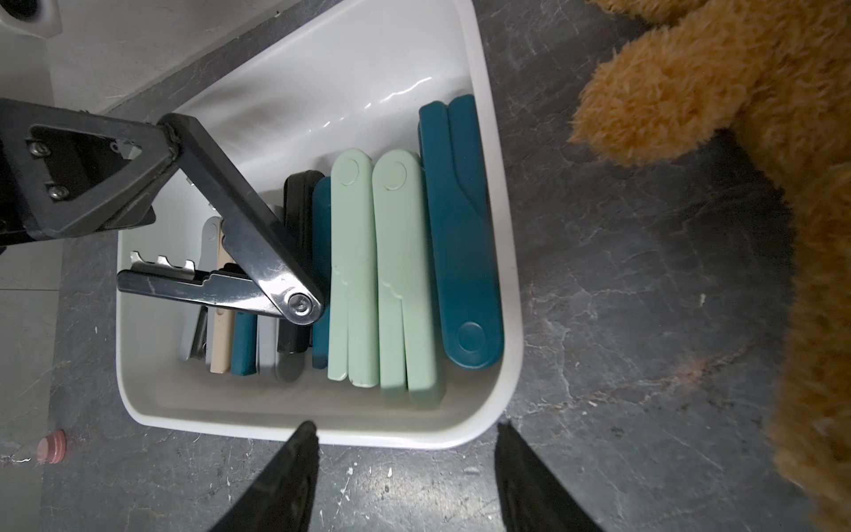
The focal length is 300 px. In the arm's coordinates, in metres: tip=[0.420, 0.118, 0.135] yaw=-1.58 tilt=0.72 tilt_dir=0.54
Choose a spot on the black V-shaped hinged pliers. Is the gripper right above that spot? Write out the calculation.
Black V-shaped hinged pliers: at (241, 217)
Going straight down, the gripper lands at: (484, 369)
Offset right in the picture ≈ -0.121 m
Offset up in the picture ≈ 0.088 m
Picture right, in the arm's axes = (cos(yaw), sin(yaw)) = (cos(-1.58), sin(-1.58)) = (-0.009, -1.000)
Picture up, in the arm's axes = (-sin(yaw), cos(yaw)) = (1.000, -0.009)
Move = offset right * picture right + offset up * picture up = -0.121 * (-0.009, -1.000) + 0.088 * (1.000, -0.009) = (0.089, 0.120) m
New position = tip + move = (0.420, 0.118) + (0.089, 0.120) = (0.509, 0.238) m
Length of the move = sqrt(0.089^2 + 0.120^2) = 0.149 m
Lined up (within 0.02 m)? 0.149 >= 0.02, so no
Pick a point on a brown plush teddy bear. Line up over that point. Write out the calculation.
Brown plush teddy bear: at (736, 115)
Going straight down, the gripper lands at: (484, 369)
Offset right in the picture ≈ 0.122 m
Offset up in the picture ≈ 0.118 m
Picture right, in the arm's axes = (cos(yaw), sin(yaw)) = (cos(-1.58), sin(-1.58)) = (-0.009, -1.000)
Picture up, in the arm's axes = (-sin(yaw), cos(yaw)) = (1.000, -0.009)
Move = offset right * picture right + offset up * picture up = 0.122 * (-0.009, -1.000) + 0.118 * (1.000, -0.009) = (0.117, -0.123) m
New position = tip + move = (0.420, 0.118) + (0.117, -0.123) = (0.537, -0.005) m
Length of the move = sqrt(0.117^2 + (-0.123)^2) = 0.170 m
Lined up before moving (within 0.02 m)? 0.170 >= 0.02, so no
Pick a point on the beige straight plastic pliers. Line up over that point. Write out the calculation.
Beige straight plastic pliers: at (221, 346)
Going straight down, the gripper lands at: (484, 369)
Offset right in the picture ≈ -0.218 m
Offset up in the picture ≈ 0.007 m
Picture right, in the arm's axes = (cos(yaw), sin(yaw)) = (cos(-1.58), sin(-1.58)) = (-0.009, -1.000)
Picture up, in the arm's axes = (-sin(yaw), cos(yaw)) = (1.000, -0.009)
Move = offset right * picture right + offset up * picture up = -0.218 * (-0.009, -1.000) + 0.007 * (1.000, -0.009) = (0.009, 0.218) m
New position = tip + move = (0.420, 0.118) + (0.009, 0.218) = (0.429, 0.336) m
Length of the move = sqrt(0.009^2 + 0.218^2) = 0.218 m
Lined up before moving (within 0.02 m)? 0.218 >= 0.02, so no
